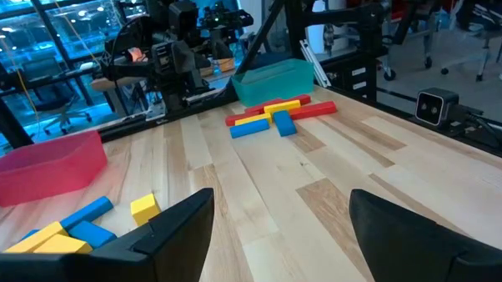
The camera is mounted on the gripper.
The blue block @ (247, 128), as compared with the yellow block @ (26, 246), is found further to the right in the image.
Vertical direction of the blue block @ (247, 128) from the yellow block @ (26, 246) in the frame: up
